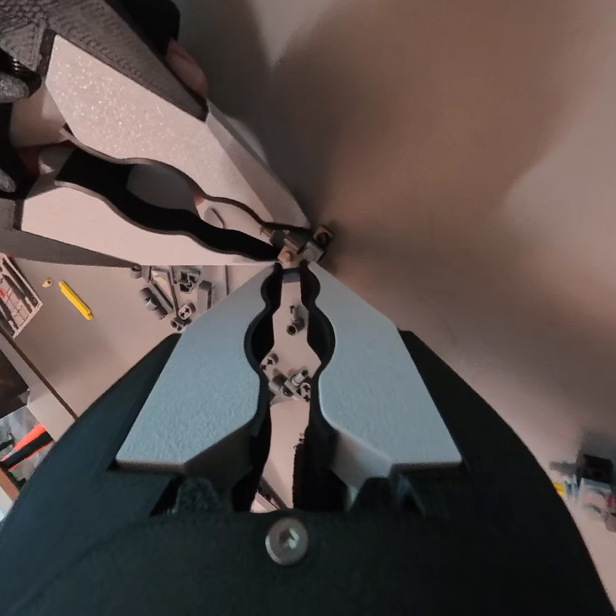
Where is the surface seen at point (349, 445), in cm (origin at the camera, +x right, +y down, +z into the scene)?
(0.8, 2.7, 6.8)

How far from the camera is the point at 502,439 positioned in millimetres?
70

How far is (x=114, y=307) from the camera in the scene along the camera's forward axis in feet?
0.915

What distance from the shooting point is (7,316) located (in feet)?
1.375

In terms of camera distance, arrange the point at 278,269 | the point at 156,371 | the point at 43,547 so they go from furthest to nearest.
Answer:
the point at 278,269, the point at 156,371, the point at 43,547

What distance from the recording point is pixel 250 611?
4.3 cm

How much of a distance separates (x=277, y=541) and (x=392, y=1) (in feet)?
0.490

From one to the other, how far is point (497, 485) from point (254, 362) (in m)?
0.054

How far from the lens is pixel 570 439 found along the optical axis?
14.4cm

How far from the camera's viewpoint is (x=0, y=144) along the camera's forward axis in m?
0.101

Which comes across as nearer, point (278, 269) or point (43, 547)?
point (43, 547)

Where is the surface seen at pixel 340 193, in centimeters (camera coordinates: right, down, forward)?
(1.3, -4.9, 14.7)

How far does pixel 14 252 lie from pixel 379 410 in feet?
0.458

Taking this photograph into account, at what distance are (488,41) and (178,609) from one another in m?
0.150

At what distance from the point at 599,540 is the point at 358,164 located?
0.190 metres

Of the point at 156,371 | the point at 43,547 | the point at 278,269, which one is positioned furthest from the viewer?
the point at 278,269

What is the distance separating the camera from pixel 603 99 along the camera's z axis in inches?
3.91

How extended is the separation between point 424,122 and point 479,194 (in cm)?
3.2

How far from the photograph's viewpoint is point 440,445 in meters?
0.068

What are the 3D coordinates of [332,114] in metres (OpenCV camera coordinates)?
(0.009, -0.076, 0.134)

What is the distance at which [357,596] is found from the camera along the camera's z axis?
0.045 meters
